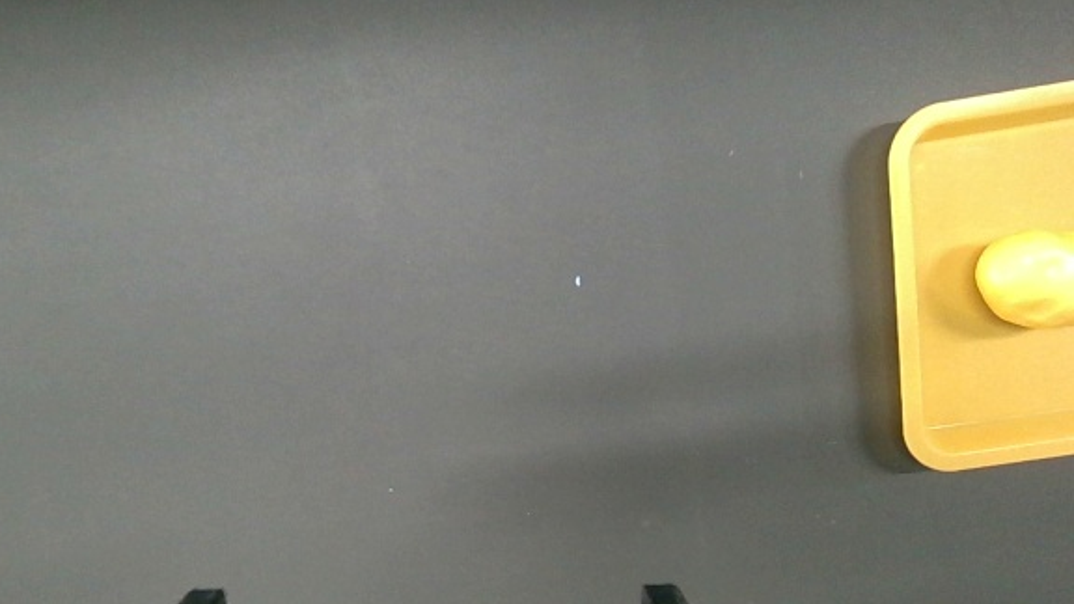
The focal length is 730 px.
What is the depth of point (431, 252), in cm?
54.0
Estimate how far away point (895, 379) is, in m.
0.547
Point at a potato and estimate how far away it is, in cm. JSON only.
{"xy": [1028, 276], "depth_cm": 49.0}
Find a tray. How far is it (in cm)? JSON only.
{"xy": [925, 411], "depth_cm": 54.7}
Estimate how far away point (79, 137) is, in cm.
53.0
